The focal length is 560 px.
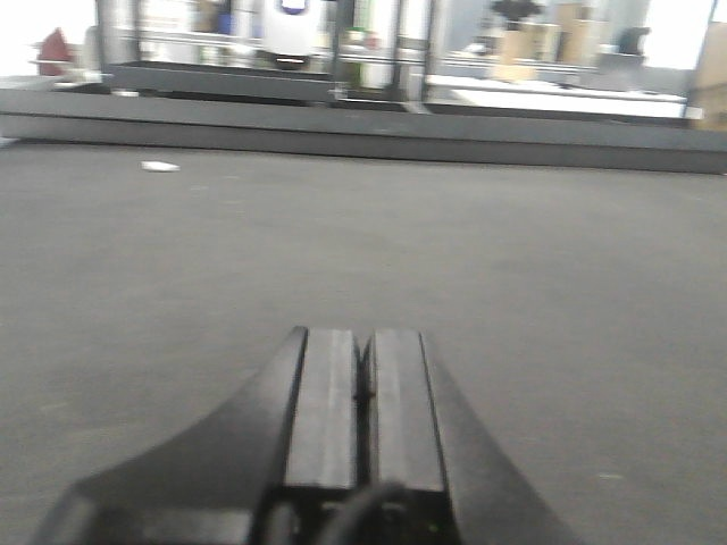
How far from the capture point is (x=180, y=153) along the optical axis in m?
0.91

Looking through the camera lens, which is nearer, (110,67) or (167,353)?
(167,353)

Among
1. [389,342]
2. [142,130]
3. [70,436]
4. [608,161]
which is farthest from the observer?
[608,161]

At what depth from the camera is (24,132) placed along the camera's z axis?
92.3 cm

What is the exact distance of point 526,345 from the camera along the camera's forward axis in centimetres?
42.9

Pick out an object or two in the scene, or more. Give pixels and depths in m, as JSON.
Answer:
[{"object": "tiny white scrap", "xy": [159, 167], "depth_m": 0.818}]

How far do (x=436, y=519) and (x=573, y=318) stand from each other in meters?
0.44

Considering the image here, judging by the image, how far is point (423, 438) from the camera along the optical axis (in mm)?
84

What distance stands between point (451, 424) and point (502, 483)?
1.5cm

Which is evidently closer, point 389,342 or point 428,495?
point 428,495

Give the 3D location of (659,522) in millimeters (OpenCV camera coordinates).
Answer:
(153, 137, 279)

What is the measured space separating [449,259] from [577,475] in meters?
0.29

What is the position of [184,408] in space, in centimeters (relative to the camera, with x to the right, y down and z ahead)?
(-9.7, 9.5, 33.2)

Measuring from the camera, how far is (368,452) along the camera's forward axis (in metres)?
0.08

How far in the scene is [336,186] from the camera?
0.80m

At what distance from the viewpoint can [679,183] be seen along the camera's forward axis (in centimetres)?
93.5

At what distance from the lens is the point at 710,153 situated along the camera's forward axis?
100.2 centimetres

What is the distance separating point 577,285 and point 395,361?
48.3 centimetres
